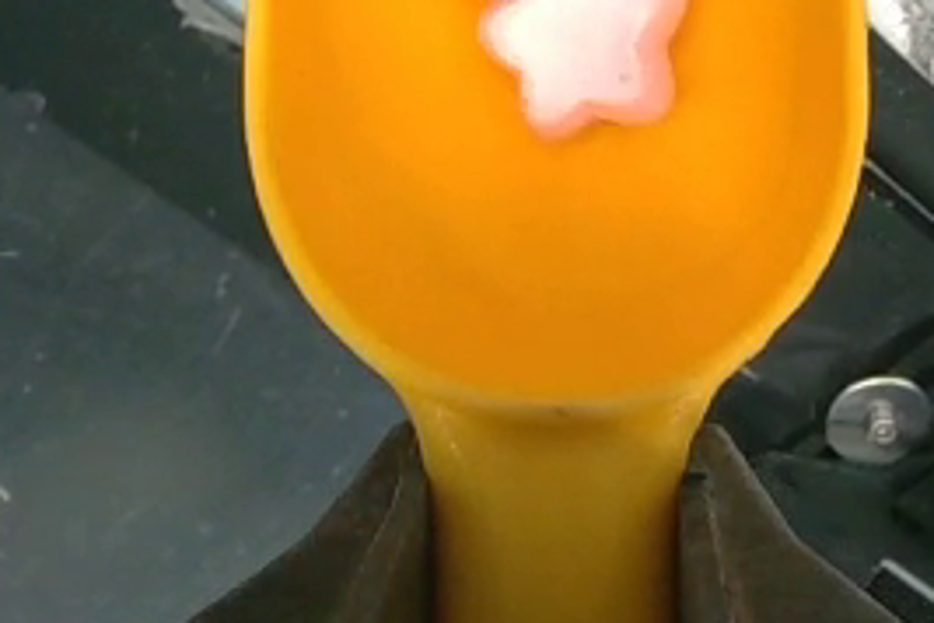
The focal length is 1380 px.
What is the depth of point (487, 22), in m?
0.141
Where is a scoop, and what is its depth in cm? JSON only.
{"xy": [554, 299], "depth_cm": 13.1}
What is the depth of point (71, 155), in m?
0.345
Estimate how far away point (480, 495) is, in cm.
12.0
